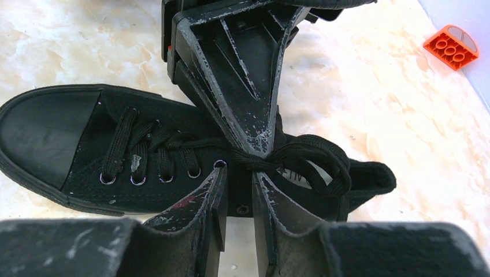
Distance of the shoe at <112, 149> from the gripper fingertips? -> 7 centimeters
